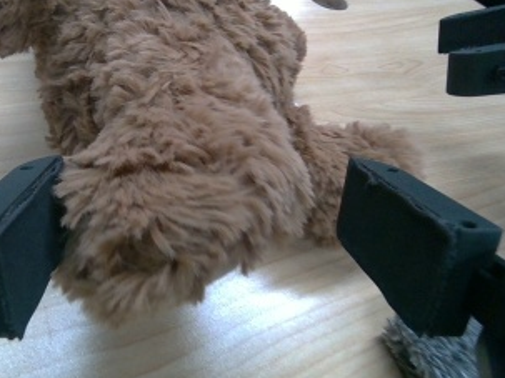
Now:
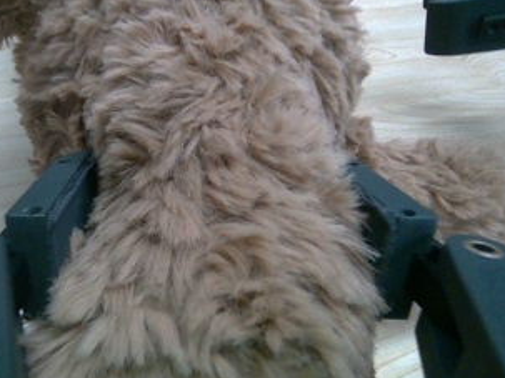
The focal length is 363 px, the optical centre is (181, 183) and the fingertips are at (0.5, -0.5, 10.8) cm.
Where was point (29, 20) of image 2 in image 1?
[50, 32]
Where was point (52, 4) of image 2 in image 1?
[69, 19]
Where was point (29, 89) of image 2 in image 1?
[50, 78]
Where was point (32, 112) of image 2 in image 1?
[52, 95]
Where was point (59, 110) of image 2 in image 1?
[73, 91]
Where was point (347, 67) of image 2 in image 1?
[277, 61]
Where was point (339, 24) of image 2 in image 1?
[270, 31]
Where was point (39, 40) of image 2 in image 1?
[59, 44]
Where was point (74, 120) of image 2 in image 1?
[84, 97]
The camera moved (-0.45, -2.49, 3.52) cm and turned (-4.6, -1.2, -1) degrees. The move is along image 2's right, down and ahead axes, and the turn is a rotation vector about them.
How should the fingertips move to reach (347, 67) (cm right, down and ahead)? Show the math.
Match in image 1: (277, 61)
Lens distortion: small
Corrected for the turn = (277, 61) rotated by (4.6, 1.2, 1) degrees = (291, 29)
Shift in x = 291 − 347 = -56 px
Pixels from centre = 291 − 181 = 110 px
Depth = (focal length × move right − pixels from centre × move ahead) / shift = (363 × (-0.45) − 110 × 3.52) / (-56) = (-163.35 − 387.2) / (-56) = -550.55 / (-56) = 9.8 cm
Right of the camera = (x − centre x) × depth / focal length = (347 − 181) × 9.8 / 363 = 4.5 cm
Down from the camera = (y − centre y) × depth / focal length = (67 − 183) × 9.8 / 363 = -3.1 cm
From the fingertips = (right, down, depth) − fingertips = (4.5, -3.1, 9.8) − (0.5, -0.5, 10.8) = (4.0, -2.6, -1.0) cm
Is that point where the fingertips would close? no
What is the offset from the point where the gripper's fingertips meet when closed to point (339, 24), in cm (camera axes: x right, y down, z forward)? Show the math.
Match in image 1: (270, 31)
Lens distortion: small
Corrected for the turn = (270, 31) rotated by (4.6, 1.2, 1) degrees = (285, -4)
Shift in x = 285 − 339 = -54 px
Pixels from centre = 285 − 181 = 104 px
Depth = (focal length × move right − pixels from centre × move ahead) / shift = (363 × (-0.45) − 104 × 3.52) / (-54) = (-163.35 − 366.08) / (-54) = -529.43 / (-54) = 9.8 cm
Right of the camera = (x − centre x) × depth / focal length = (339 − 181) × 9.8 / 363 = 4.3 cm
Down from the camera = (y − centre y) × depth / focal length = (24 − 183) × 9.8 / 363 = -4.3 cm
From the fingertips = (right, down, depth) − fingertips = (4.3, -4.3, 9.8) − (0.5, -0.5, 10.8) = (3.8, -3.8, -1.0) cm
Is that point where the fingertips would close? no
